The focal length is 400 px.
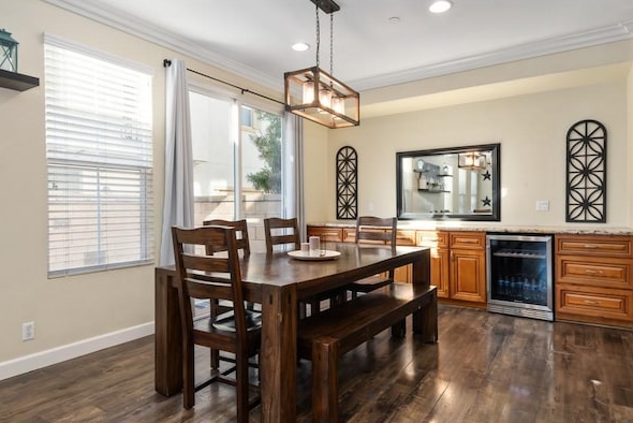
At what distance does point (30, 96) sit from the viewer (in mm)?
2784

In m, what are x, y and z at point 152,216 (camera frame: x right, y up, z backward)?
(-1.48, -0.04, -3.60)

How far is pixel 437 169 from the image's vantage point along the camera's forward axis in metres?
5.19

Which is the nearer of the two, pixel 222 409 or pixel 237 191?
pixel 222 409

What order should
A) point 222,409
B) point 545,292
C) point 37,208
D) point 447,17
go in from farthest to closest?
1. point 545,292
2. point 447,17
3. point 37,208
4. point 222,409

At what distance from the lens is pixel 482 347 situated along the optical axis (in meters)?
3.24

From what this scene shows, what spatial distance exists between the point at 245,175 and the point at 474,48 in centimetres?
281

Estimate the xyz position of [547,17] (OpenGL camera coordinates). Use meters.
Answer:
(1.97, 1.65, -3.43)

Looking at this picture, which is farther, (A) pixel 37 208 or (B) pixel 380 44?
(B) pixel 380 44

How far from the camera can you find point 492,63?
13.9ft

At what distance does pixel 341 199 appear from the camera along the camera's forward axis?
5.96m

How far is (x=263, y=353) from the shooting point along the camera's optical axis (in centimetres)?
197

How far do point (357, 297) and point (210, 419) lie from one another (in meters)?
1.37

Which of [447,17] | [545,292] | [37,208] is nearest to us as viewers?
[37,208]

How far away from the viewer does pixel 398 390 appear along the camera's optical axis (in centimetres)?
247

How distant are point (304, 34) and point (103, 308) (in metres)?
2.97

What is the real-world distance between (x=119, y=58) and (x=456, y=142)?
3.84 m

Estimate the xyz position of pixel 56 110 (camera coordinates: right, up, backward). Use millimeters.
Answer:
(-1930, 752, -2954)

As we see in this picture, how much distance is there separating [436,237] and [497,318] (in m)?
1.05

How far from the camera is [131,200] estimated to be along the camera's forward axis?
11.4 feet

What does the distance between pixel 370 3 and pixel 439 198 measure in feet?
8.96

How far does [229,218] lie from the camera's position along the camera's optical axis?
14.7 feet
